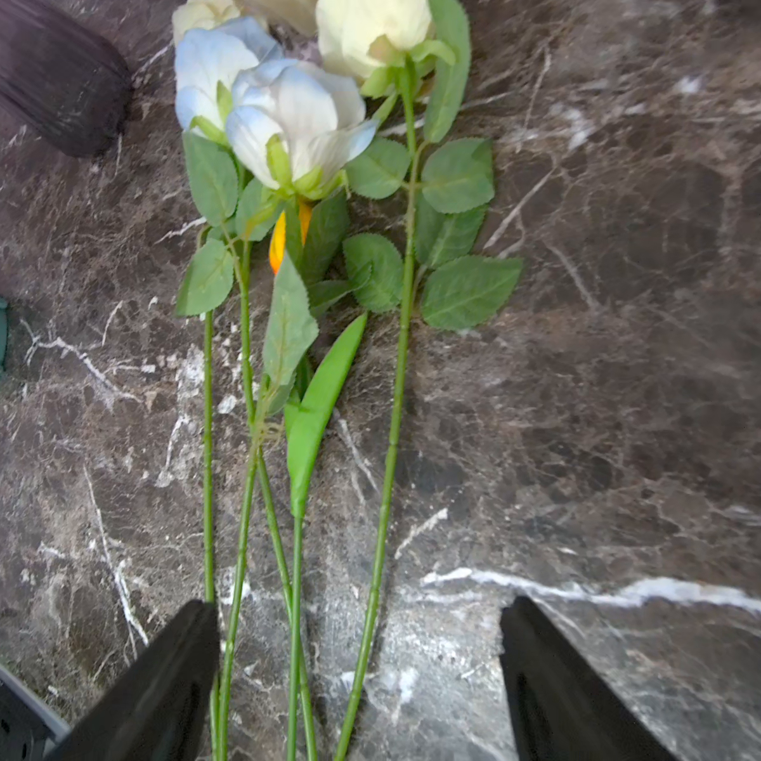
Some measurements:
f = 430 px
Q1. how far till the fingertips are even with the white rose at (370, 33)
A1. Looks like 7.8 in.

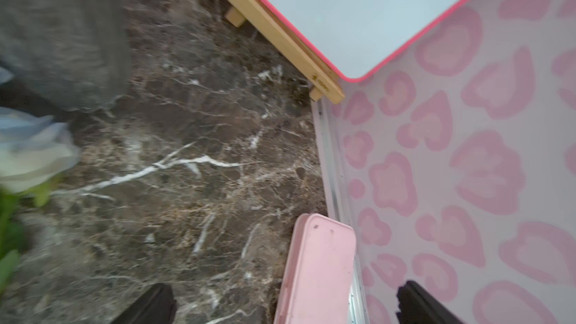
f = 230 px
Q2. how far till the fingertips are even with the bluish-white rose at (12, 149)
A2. Looks like 3.0 in.

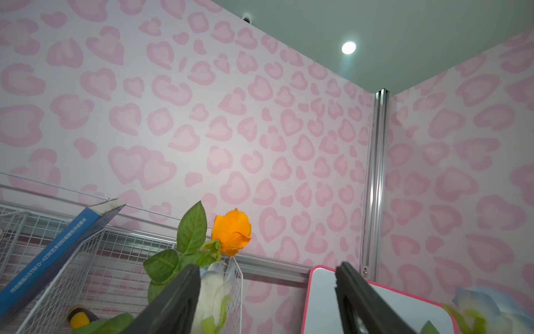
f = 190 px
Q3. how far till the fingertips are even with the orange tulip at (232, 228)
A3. Looks like 5.8 in.

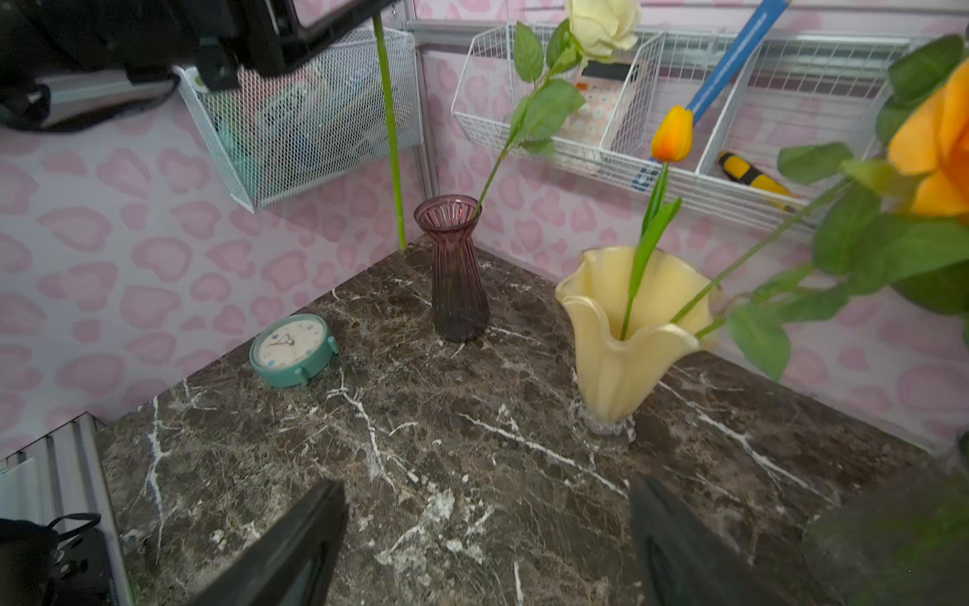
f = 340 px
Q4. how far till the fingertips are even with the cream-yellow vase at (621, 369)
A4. Looks like 8.2 in.

